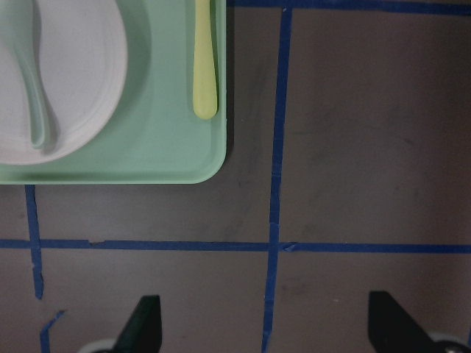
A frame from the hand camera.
How much more forward travel do the fingers need to be level with the tray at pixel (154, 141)?
A. 0.124 meters B. 0.089 meters C. 0.174 meters
C
Could you work out how far sideways the hand needs to shift to line up with the spoon at pixel (204, 93)?
A. 0.043 meters to the left B. 0.043 meters to the right
A
How far to the left or right of where the gripper is pointing is the tray?
A. 0.092 meters to the right B. 0.092 meters to the left
B
Operator question: is the plate at pixel (82, 51) to the gripper's left in this view?
A. Yes B. No
A
Along the line the hand is pointing, how far ahead of the fingertips does the spoon at pixel (204, 93) lie?
A. 0.163 meters B. 0.268 meters C. 0.442 meters
A
Along the gripper's pointing direction, how far is the fingertip plane from the plate at pixel (82, 51)?
A. 0.269 meters B. 0.160 meters C. 0.761 meters D. 0.452 meters
B
